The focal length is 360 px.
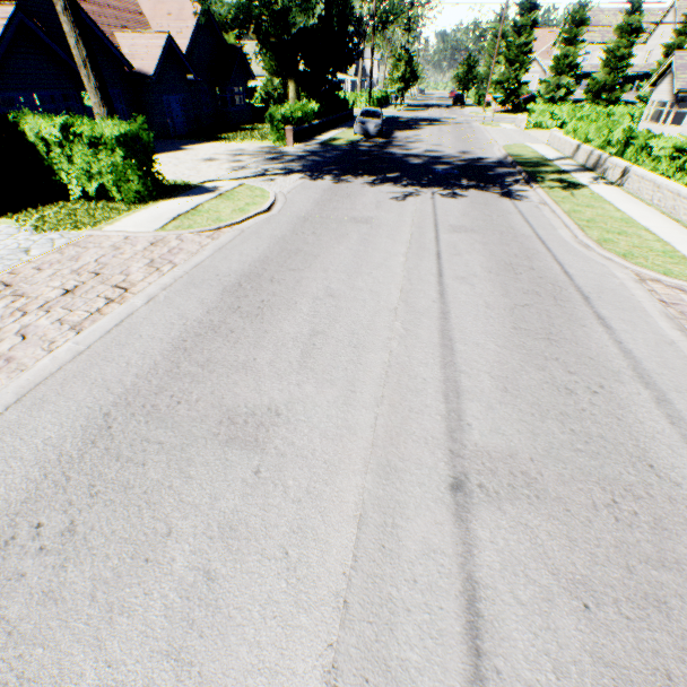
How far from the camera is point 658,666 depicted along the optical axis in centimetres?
251

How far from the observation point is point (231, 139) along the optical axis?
22.9 metres

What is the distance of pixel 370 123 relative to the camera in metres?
24.8

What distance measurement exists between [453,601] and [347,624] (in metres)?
0.85

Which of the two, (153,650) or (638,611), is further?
(638,611)

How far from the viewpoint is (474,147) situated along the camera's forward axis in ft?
75.6

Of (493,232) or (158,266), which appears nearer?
(158,266)

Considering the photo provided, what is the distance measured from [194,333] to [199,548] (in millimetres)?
3410

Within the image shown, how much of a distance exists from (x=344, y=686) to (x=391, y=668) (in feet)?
1.12

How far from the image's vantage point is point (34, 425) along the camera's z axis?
4.14 m

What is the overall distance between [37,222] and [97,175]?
2.21 m

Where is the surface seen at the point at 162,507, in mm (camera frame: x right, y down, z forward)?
(-1703, 1545, 3377)

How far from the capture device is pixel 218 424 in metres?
4.22

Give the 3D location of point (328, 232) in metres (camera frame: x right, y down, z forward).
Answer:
(-0.41, -2.96, 9.66)

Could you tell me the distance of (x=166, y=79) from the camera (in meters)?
23.2

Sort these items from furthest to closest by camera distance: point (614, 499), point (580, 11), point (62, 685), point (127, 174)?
point (580, 11) > point (127, 174) > point (614, 499) > point (62, 685)

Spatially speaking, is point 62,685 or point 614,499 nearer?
point 62,685

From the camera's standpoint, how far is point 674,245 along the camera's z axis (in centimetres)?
913

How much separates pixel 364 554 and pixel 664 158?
1794 cm

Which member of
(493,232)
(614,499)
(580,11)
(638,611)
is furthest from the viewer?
(580,11)

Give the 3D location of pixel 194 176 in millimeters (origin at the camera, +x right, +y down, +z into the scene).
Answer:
(-6012, -6743, 14719)

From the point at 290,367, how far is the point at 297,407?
0.78 meters

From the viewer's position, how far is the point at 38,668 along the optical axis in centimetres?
243
